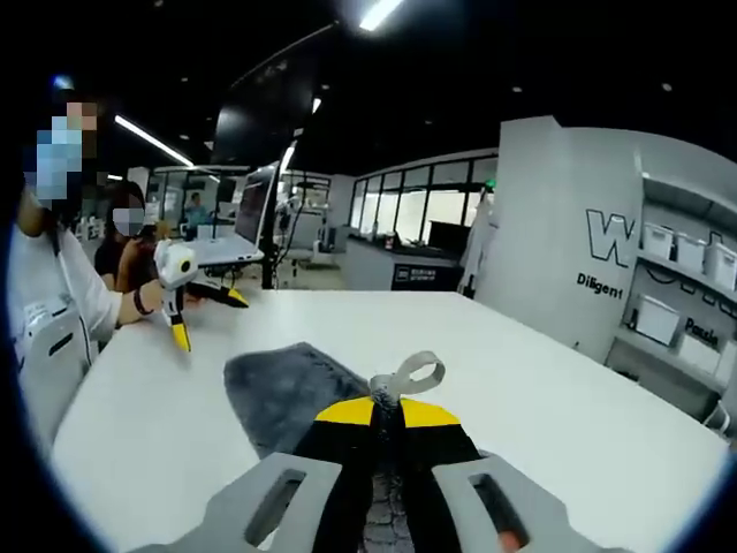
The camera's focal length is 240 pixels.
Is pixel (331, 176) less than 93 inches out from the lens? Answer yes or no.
No.
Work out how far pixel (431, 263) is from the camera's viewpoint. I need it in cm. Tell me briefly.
Seen from the camera, pixel (431, 263) lies at a depth of 244.9 centimeters.
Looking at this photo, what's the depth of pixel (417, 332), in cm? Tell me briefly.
The depth of pixel (417, 332) is 61.1 centimeters.
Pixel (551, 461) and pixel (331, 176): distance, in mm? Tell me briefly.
The 3D distance between pixel (551, 461) and pixel (331, 176) comes to 6336 millimeters.
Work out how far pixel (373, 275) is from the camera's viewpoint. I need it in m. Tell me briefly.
Along the camera's viewing axis, pixel (373, 275) is 2.582 meters out.
